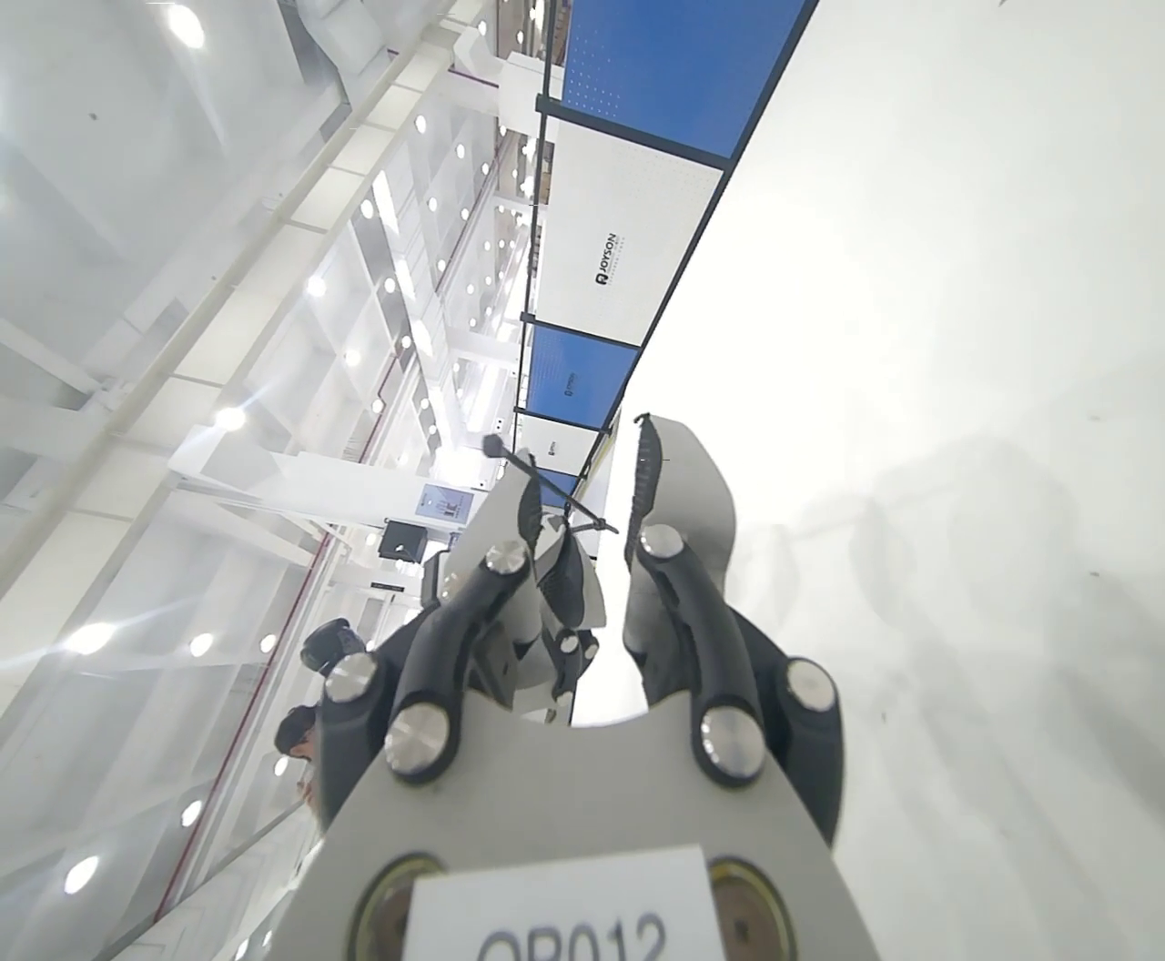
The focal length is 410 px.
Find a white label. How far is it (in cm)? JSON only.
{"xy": [644, 905], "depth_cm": 4.5}
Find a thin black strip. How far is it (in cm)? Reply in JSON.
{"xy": [552, 108], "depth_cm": 183.3}
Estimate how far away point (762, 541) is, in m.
0.21
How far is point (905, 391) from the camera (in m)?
0.14
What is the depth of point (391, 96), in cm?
441.9
